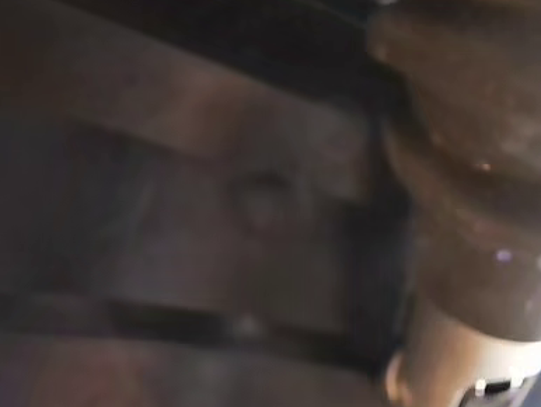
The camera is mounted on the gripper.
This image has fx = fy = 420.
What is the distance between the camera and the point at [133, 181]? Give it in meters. 0.110 m
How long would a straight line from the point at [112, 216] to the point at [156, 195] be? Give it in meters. 0.011 m
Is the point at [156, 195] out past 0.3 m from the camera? no
